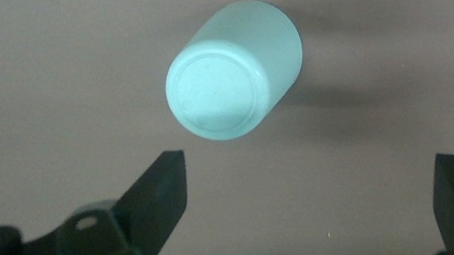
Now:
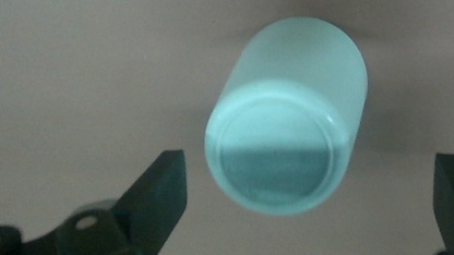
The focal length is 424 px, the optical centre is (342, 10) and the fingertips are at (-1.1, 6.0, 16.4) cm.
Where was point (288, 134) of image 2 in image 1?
[225, 80]
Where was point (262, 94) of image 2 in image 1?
[204, 50]
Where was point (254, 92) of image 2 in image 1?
[198, 49]
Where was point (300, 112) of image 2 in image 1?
[233, 63]
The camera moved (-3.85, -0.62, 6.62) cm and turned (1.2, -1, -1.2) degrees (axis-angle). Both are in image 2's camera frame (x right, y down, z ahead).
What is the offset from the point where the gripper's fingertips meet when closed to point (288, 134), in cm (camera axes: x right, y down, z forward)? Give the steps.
In image 1: (225, 80)
Lens distortion: small
With the camera's turn undone = (225, 80) rotated by (-1.2, 1, 1.2) degrees = (231, 86)
Disparity in x = 231 - 288 = -57 px
Pixels from centre = 231 - 342 = -111 px
Depth = (focal length × move right - pixels from centre × move ahead) / disparity = (424 × (-3.85) - (-111) × 6.62) / (-57) = (-1632.4 - (-734.82)) / (-57) = -897.58 / (-57) = 15.7 cm
Right of the camera = (x - centre x) × depth / focal length = (288 - 342) × 15.7 / 424 = -2.0 cm
Down from the camera = (y - centre y) × depth / focal length = (134 - 10) × 15.7 / 424 = 4.6 cm
Offset = (right, down, depth) - fingertips = (-2.0, 4.6, 15.7) - (-1.1, 6.0, 16.4) = (-0.9, -1.4, -0.7) cm
Between the fingers? maybe
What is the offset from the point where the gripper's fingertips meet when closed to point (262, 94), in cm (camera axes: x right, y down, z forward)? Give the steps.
In image 1: (204, 50)
Lens distortion: small
With the camera's turn undone = (204, 50) rotated by (-1.2, 1, 1.2) degrees = (211, 56)
Disparity in x = 211 - 262 = -51 px
Pixels from centre = 211 - 342 = -131 px
Depth = (focal length × move right - pixels from centre × move ahead) / disparity = (424 × (-3.85) - (-131) × 6.62) / (-51) = (-1632.4 - (-867.22)) / (-51) = -765.18 / (-51) = 15.0 cm
Right of the camera = (x - centre x) × depth / focal length = (262 - 342) × 15.0 / 424 = -2.8 cm
Down from the camera = (y - centre y) × depth / focal length = (94 - 10) × 15.0 / 424 = 3.0 cm
Offset = (right, down, depth) - fingertips = (-2.8, 3.0, 15.0) - (-1.1, 6.0, 16.4) = (-1.7, -3.0, -1.4) cm
Between the fingers? no
